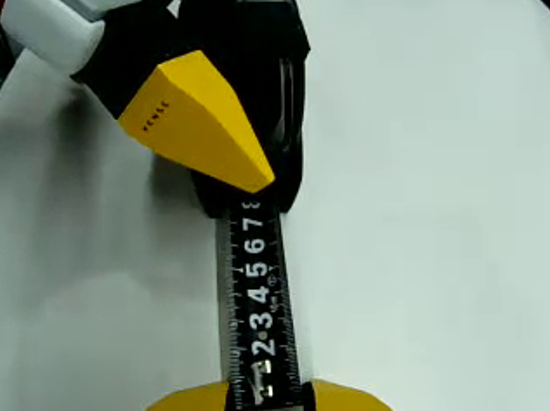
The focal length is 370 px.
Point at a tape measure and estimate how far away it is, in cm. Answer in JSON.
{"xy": [262, 370], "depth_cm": 11.1}
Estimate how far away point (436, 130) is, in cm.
19.0
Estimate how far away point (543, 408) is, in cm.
11.4
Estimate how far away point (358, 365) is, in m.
0.13
